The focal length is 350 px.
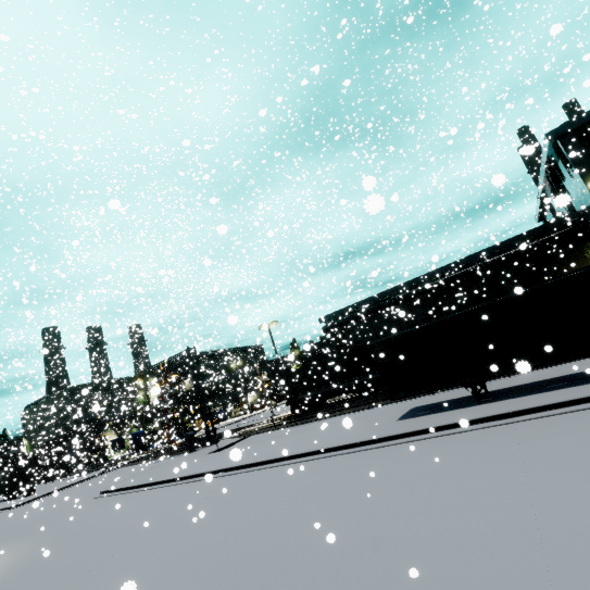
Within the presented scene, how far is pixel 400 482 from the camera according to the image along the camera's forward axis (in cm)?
914

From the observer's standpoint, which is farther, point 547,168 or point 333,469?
point 547,168

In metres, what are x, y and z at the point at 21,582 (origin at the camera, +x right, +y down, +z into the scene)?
(-8.32, 8.74, 10.04)

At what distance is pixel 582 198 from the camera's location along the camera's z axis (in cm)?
3250

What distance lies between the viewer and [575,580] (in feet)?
14.3

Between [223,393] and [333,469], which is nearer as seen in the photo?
[333,469]

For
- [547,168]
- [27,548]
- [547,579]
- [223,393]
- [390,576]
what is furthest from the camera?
[223,393]

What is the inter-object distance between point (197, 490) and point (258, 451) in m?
4.51

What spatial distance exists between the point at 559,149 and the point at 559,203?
34.5m

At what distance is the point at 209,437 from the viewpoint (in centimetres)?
3038

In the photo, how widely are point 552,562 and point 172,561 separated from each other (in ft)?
26.2

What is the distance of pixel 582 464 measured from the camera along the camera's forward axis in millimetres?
7278

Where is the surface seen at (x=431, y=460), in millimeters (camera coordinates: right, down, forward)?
(3875, 4754, 10174)

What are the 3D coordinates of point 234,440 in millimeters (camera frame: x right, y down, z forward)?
(-5127, 12071, 28385)

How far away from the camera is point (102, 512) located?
1685 centimetres

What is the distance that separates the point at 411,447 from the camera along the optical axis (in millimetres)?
10365

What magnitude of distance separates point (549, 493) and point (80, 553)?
44.6 feet

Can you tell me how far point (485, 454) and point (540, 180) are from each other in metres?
40.0

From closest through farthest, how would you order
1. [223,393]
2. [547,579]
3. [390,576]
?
[547,579] → [390,576] → [223,393]

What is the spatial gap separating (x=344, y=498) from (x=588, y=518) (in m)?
5.26

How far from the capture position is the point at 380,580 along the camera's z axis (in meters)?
5.38

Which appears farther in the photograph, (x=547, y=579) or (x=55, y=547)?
(x=55, y=547)

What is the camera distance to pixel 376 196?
3084mm
